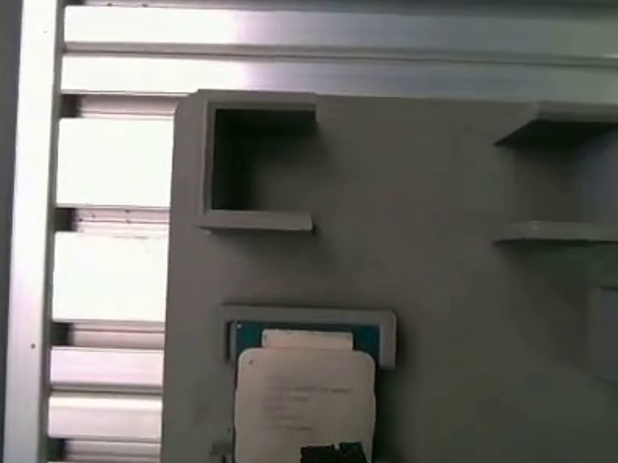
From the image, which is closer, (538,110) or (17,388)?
(538,110)

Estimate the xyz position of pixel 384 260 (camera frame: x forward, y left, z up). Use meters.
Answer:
(0.209, -0.025, -0.010)

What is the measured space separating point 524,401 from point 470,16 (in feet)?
0.440

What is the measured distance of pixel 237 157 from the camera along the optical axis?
0.205 metres

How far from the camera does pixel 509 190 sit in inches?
8.26

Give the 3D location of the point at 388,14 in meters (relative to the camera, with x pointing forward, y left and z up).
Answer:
(0.219, -0.028, 0.076)

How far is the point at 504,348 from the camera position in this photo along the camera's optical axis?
20.9 centimetres

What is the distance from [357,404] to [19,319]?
0.120 m

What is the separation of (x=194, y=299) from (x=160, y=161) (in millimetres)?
50

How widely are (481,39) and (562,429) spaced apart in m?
0.136

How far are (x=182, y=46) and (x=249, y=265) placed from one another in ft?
0.266

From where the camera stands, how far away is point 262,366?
193 millimetres

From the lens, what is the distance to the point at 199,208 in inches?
6.64

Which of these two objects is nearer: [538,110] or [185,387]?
[538,110]

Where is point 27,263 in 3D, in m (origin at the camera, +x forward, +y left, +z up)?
(0.214, 0.098, -0.011)

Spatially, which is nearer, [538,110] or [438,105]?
[538,110]

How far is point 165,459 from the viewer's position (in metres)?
0.205

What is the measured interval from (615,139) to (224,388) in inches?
5.65

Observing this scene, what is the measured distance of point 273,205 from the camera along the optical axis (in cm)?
20.9

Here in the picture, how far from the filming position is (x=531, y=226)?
0.569 feet

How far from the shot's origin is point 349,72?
21.8 cm
